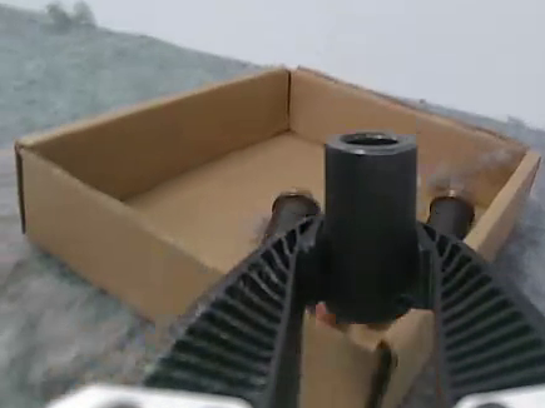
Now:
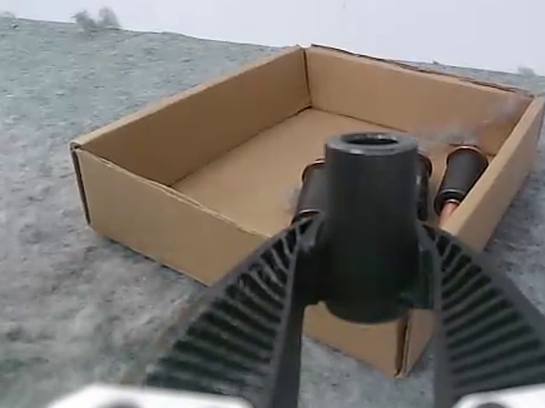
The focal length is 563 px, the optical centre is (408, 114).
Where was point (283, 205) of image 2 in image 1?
[249, 235]
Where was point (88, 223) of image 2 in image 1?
[23, 233]
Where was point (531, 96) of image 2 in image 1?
[527, 147]
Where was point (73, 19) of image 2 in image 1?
[45, 9]
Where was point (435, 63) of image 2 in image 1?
[422, 102]
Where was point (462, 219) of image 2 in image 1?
hidden
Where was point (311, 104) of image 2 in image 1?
[289, 129]
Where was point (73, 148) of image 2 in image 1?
[17, 147]
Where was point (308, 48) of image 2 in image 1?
[294, 69]
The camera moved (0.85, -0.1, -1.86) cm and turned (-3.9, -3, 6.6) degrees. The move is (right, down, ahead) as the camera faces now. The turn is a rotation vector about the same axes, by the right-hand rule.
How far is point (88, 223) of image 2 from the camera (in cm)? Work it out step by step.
In image 1: (23, 233)
Lens distortion: small
Corrected for the turn = (23, 233) rotated by (3.9, 3, -6.6) degrees = (83, 230)
Shift in y = 230 − 223 = 7 px, too small to triangulate
Estimated depth ≈ 24.0 cm
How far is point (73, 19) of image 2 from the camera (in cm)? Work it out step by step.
In image 1: (45, 9)
Lens distortion: small
Corrected for the turn = (45, 9) rotated by (3.9, 3, -6.6) degrees = (70, 13)
Shift in y = 13 − 19 = -6 px, too small to triangulate
Estimated depth ≈ 50.0 cm
